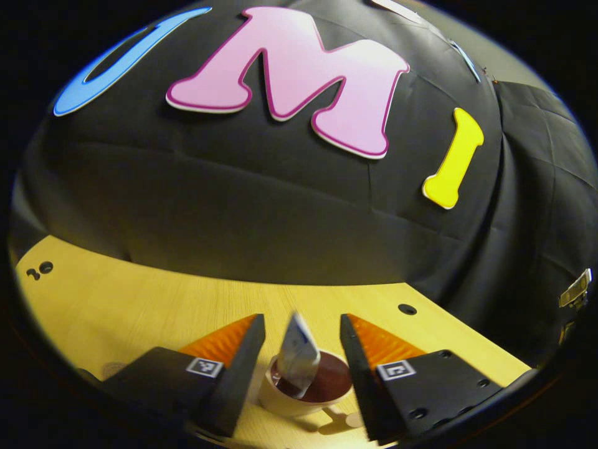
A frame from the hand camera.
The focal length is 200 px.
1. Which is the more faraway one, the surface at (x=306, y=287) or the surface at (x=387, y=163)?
The surface at (x=306, y=287).
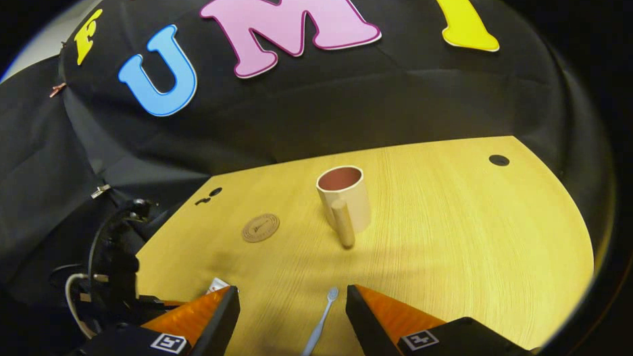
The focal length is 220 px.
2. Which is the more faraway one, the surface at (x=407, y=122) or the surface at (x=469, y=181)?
The surface at (x=407, y=122).
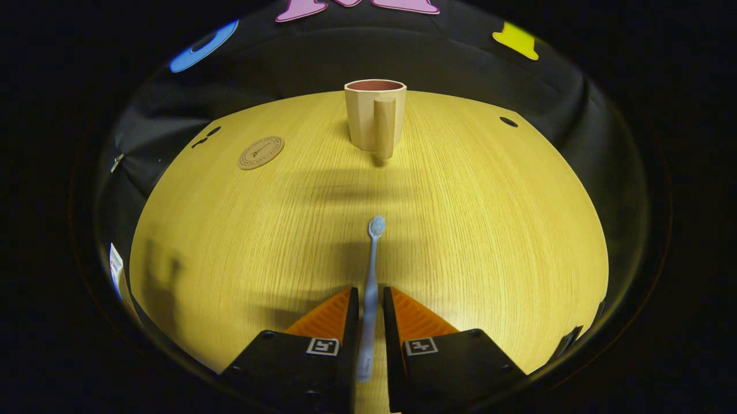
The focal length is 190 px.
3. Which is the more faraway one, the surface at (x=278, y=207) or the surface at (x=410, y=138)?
The surface at (x=410, y=138).
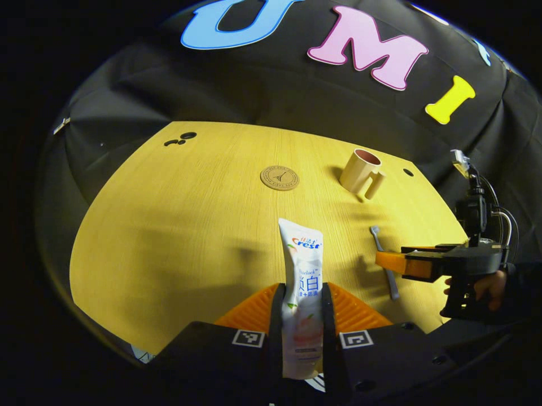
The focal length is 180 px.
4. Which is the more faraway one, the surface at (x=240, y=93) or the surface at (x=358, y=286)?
The surface at (x=240, y=93).
